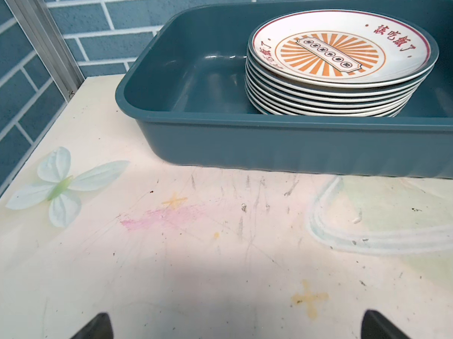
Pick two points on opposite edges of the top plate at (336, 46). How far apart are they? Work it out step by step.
Real size ≈ 18.1 cm
Edges: (250, 41), (437, 54)
Size in the image = √((437 − 250)² + (54 − 41)²) = 187 px
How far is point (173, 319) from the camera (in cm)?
17.1
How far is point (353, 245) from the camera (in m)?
0.194
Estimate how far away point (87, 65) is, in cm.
43.0
